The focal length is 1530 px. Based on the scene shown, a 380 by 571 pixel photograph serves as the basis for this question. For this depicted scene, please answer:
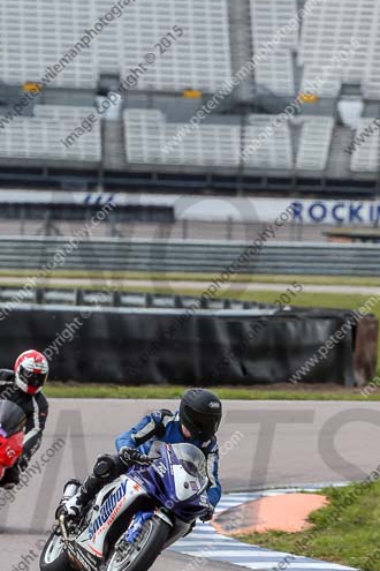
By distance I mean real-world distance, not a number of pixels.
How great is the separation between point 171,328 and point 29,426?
9402 millimetres

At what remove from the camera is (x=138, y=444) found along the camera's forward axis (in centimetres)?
868

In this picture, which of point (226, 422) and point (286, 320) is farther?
point (286, 320)

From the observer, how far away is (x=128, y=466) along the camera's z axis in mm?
8737

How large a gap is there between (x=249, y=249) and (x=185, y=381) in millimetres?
21291

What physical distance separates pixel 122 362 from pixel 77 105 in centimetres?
4278

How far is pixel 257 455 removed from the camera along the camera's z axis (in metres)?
15.1

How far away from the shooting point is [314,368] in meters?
21.1

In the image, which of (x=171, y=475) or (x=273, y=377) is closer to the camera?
(x=171, y=475)

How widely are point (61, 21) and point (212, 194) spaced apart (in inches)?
499

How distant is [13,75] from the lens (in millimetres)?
62667

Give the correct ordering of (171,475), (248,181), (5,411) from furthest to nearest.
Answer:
(248,181)
(5,411)
(171,475)

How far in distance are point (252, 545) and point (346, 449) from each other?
4.97 m

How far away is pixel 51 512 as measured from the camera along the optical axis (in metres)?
11.8

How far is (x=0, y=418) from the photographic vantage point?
10346 mm

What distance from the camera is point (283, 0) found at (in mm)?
67115

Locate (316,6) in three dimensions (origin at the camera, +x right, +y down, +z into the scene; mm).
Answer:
(5574, -12323, 67841)

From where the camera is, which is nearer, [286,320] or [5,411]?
[5,411]

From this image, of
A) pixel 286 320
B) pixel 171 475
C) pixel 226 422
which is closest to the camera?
pixel 171 475

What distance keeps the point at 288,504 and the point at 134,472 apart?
12.8 ft

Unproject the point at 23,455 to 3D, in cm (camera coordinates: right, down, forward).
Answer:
(-115, 117, 1053)

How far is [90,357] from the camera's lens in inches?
789

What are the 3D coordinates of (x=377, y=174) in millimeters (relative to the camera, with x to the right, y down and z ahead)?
(7259, -4290, 59610)
